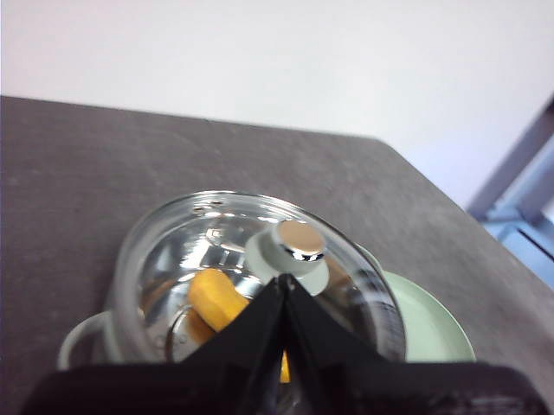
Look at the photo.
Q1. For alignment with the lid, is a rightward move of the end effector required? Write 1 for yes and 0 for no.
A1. 0

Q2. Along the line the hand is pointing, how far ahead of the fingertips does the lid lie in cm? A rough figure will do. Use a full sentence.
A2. Counting only the direction the gripper points, the lid is ahead of the jaw tips by 17cm.

